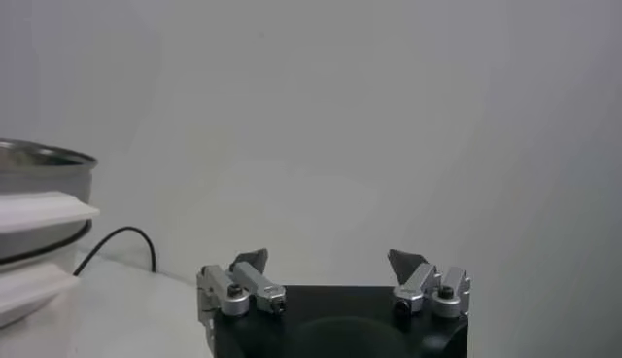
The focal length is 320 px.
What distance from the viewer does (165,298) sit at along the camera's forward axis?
1.716 ft

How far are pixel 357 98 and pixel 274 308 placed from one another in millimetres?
418

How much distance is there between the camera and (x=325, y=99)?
519mm

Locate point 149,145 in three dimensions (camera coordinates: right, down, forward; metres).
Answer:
(-0.315, -0.066, 0.603)

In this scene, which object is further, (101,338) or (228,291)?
(101,338)

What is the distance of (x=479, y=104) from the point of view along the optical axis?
46.1cm

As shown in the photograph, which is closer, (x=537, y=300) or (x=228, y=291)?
(x=228, y=291)

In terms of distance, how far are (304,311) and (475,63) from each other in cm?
46.0

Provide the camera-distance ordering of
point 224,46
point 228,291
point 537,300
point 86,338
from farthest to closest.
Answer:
point 224,46
point 537,300
point 86,338
point 228,291

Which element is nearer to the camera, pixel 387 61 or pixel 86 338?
pixel 86 338

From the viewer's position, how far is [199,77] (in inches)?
22.61

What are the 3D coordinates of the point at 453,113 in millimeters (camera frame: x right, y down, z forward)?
(206, -99, 470)

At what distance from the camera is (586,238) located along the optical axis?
1.421 ft

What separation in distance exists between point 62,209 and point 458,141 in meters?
0.472

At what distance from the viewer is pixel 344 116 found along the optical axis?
20.12 inches

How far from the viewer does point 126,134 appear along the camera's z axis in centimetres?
61.5

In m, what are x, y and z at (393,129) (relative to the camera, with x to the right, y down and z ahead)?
(0.122, -0.078, 0.493)

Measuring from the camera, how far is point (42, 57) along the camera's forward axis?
2.180 ft

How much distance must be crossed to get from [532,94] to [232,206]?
0.495 meters

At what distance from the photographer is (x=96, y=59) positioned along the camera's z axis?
630 mm

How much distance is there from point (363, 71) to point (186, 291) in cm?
47.8

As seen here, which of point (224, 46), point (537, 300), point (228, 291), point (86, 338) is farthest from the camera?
point (224, 46)

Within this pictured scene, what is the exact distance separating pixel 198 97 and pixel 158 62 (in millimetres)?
111
